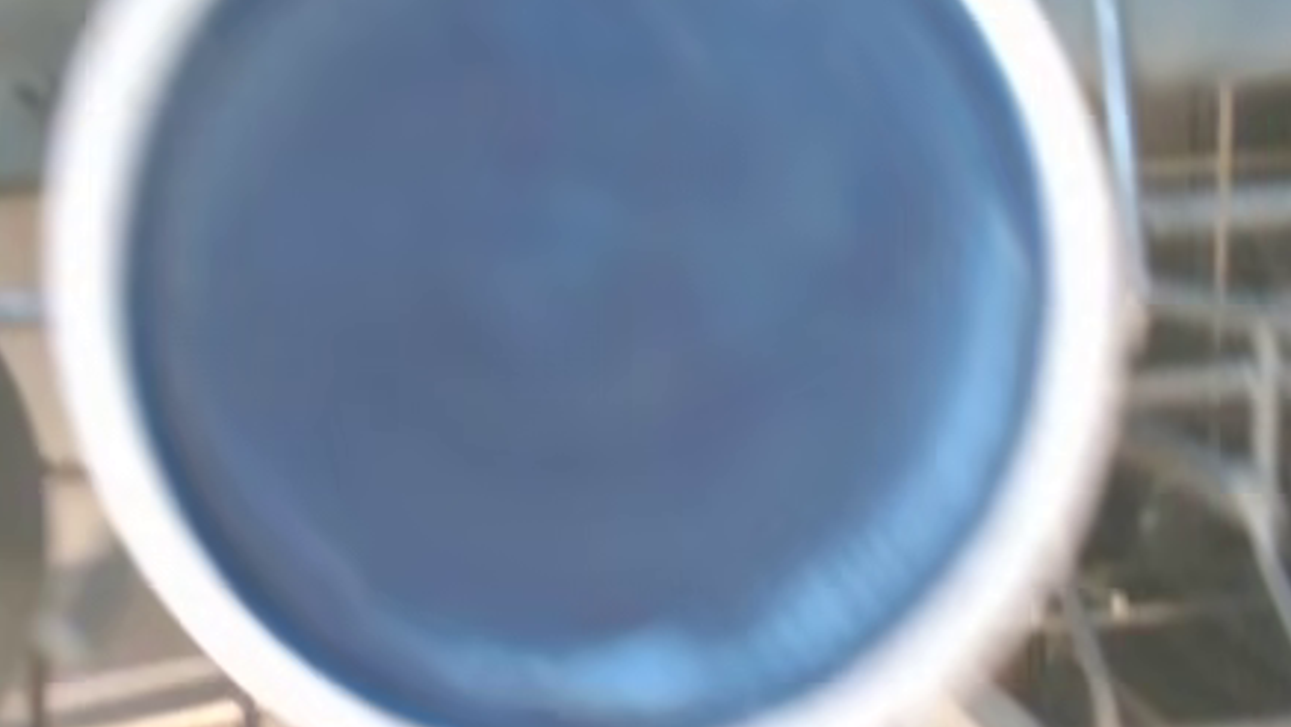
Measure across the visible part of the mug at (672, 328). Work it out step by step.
Real span ~ 8.0 cm
Edges: (254, 692), (1037, 13)
Span in the image = sqrt((1037 - 254)**2 + (692 - 13)**2) = 1036 px
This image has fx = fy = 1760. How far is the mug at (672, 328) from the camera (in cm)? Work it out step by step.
Distance from the camera = focal length * real span / span in the image = 1760 * 8.0 / 1036 = 13.6 cm
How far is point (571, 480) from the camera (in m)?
0.144
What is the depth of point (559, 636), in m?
0.142
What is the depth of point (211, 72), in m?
0.144
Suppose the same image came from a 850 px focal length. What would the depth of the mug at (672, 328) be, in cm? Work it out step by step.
Distance from the camera = focal length * real span / span in the image = 850 * 8.0 / 1036 = 6.6 cm
